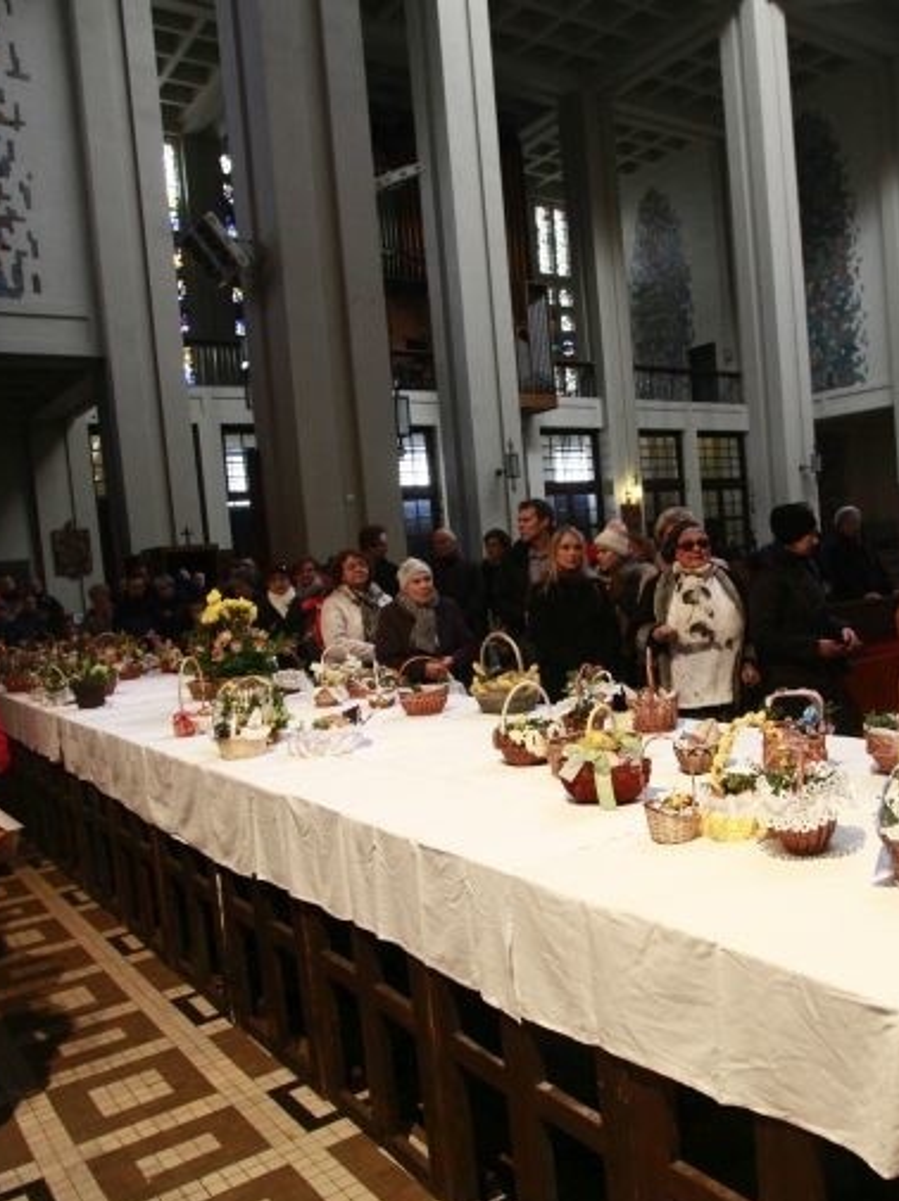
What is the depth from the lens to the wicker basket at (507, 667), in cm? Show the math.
Opposite edges: (495, 630), (495, 714)
Actual size across the view ≈ 30.5 cm
Apparent size = 714 - 630 = 84 px
Focal length ≈ 1020 px
Depth = focal length · actual size / apparent size = 1020 · 30.5 / 84 = 370.4 cm
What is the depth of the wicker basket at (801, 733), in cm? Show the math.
Opposite edges: (798, 688), (798, 766)
Actual size across the view ≈ 17.3 cm
Apparent size = 766 - 688 = 78 px
Depth = focal length · actual size / apparent size = 1020 · 17.3 / 78 = 226.2 cm
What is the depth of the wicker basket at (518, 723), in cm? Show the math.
Opposite edges: (525, 680), (518, 766)
Actual size across the view ≈ 25.0 cm
Apparent size = √((525 - 518)² + (766 - 680)²) = 86 px
Depth = focal length · actual size / apparent size = 1020 · 25.0 / 86 = 296.5 cm
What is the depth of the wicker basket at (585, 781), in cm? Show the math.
Opposite edges: (559, 780), (650, 774)
Actual size across the view ≈ 21.6 cm
Apparent size = √((650 - 559)² + (780 - 774)²) = 91 px
Depth = focal length · actual size / apparent size = 1020 · 21.6 / 91 = 242.1 cm
